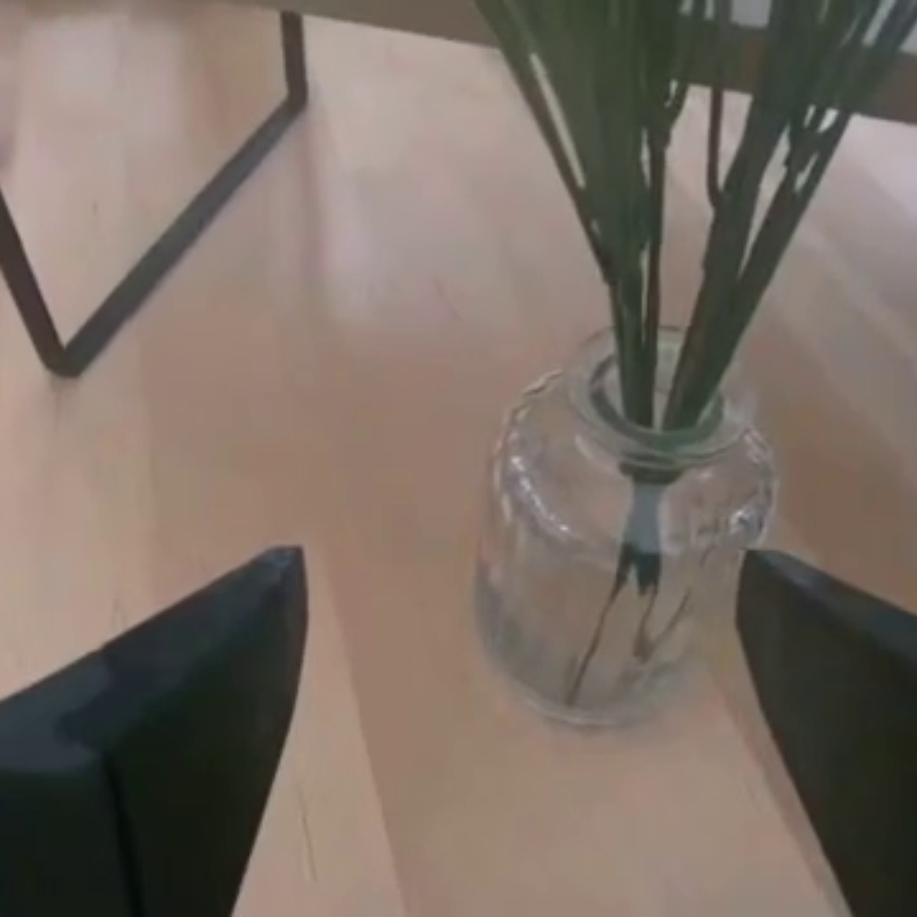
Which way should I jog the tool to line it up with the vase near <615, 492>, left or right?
Right for the vase near <615, 492>.
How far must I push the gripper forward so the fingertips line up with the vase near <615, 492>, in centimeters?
Roughly 4.8 centimeters ahead of the tips.
